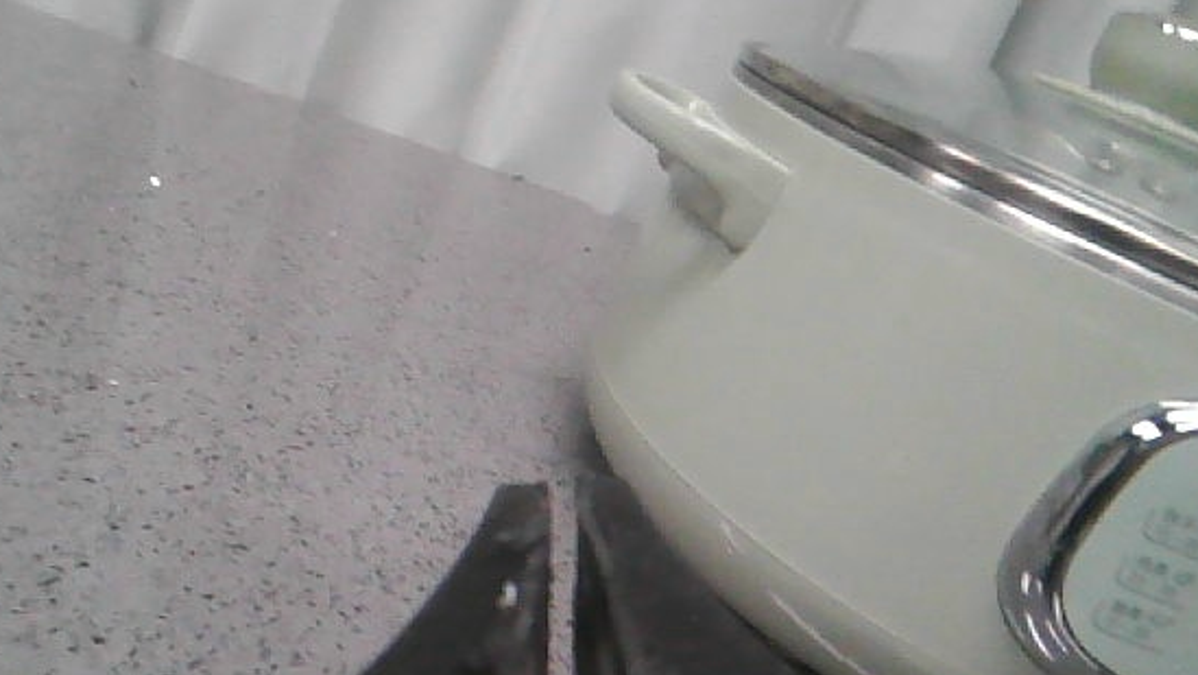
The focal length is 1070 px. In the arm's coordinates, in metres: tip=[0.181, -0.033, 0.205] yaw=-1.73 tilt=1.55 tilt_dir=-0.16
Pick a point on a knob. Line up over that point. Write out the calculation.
Knob: pixel (1166, 60)
Where the gripper would land: below the image
Offset right in the image: about 0.148 m
Offset up in the image: about 0.216 m
Image right, in the arm's axes = (cos(yaw), sin(yaw)) = (cos(-1.73), sin(-1.73)) = (-0.159, -0.987)
Image up, in the arm's axes = (-sin(yaw), cos(yaw)) = (0.987, -0.159)
Move = offset right * image right + offset up * image up = 0.148 * (-0.159, -0.987) + 0.216 * (0.987, -0.159) = (0.190, -0.180) m
New position = tip + move = (0.181, -0.033) + (0.190, -0.180) = (0.371, -0.213) m
Length of the move = sqrt(0.190^2 + (-0.180)^2) = 0.262 m
Lined up to begin with (within 0.02 m)? 0.262 >= 0.02, so no
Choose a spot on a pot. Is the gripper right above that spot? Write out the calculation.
Pot: pixel (913, 477)
Where the gripper would land: below the image
Offset right in the image: about 0.102 m
Offset up in the image: about 0.125 m
Image right, in the arm's axes = (cos(yaw), sin(yaw)) = (cos(-1.73), sin(-1.73)) = (-0.159, -0.987)
Image up, in the arm's axes = (-sin(yaw), cos(yaw)) = (0.987, -0.159)
Move = offset right * image right + offset up * image up = 0.102 * (-0.159, -0.987) + 0.125 * (0.987, -0.159) = (0.107, -0.121) m
New position = tip + move = (0.181, -0.033) + (0.107, -0.121) = (0.288, -0.154) m
Length of the move = sqrt(0.107^2 + (-0.121)^2) = 0.162 m
Lined up (within 0.02 m)? 0.162 >= 0.02, so no
